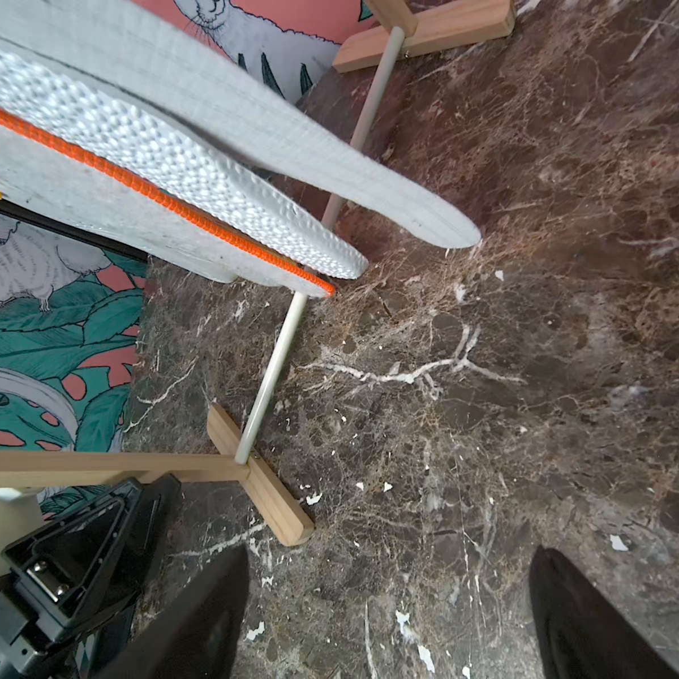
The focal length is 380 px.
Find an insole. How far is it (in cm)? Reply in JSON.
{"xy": [108, 38], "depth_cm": 14.2}
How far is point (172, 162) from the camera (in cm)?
18.9
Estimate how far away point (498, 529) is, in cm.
22.7
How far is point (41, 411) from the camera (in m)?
0.662
